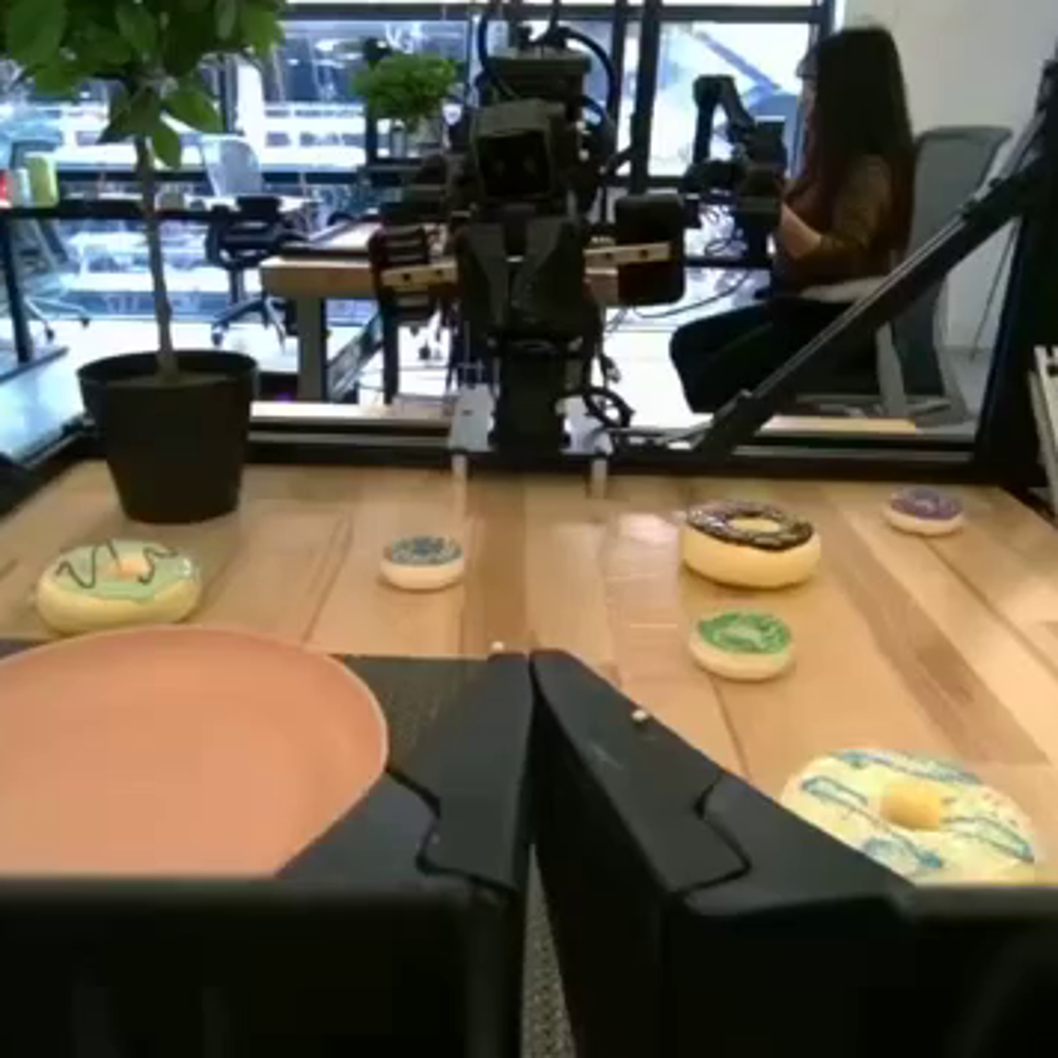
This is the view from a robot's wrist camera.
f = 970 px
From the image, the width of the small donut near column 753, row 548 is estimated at 7.5 cm.
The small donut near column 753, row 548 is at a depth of 54.6 cm.
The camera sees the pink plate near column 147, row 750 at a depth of 39.2 cm.
